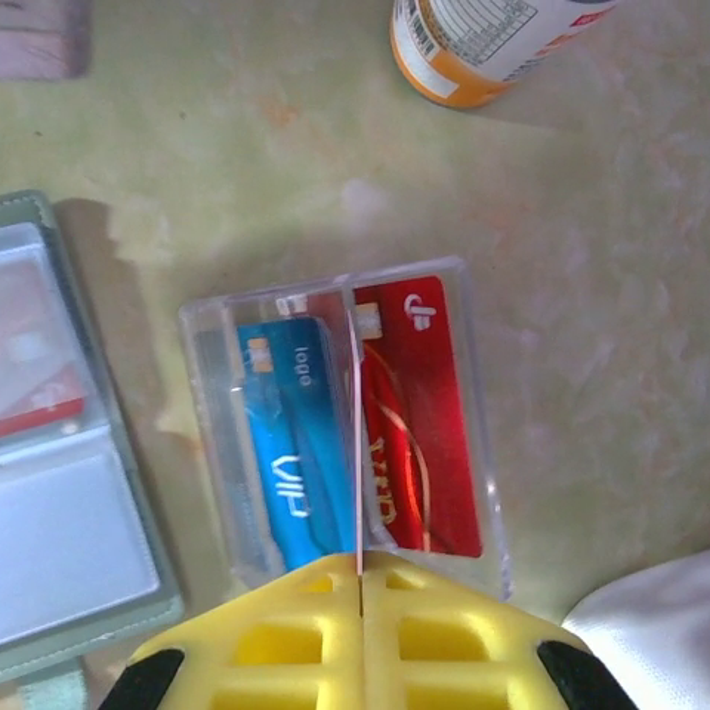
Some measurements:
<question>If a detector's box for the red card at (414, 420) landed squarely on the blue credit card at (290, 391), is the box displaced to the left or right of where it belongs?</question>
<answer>left</answer>
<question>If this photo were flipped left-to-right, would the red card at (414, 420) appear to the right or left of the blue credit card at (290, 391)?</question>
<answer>left</answer>
